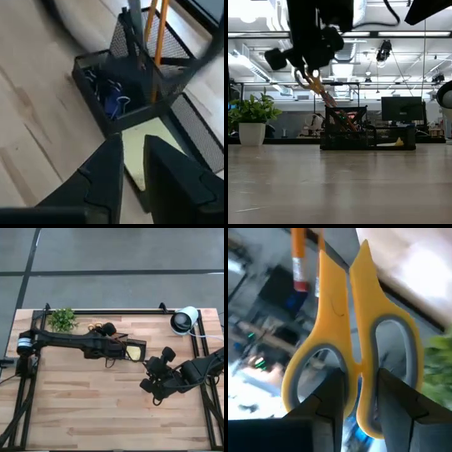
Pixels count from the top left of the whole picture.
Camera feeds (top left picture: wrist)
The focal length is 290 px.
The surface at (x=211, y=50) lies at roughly 18.9 in from the camera.
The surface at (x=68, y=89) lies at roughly 15.1 in from the camera.
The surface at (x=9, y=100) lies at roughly 14.1 in from the camera.
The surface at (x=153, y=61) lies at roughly 12.5 in from the camera.
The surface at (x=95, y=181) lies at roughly 2.7 in from the camera.
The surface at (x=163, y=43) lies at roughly 13.5 in from the camera.
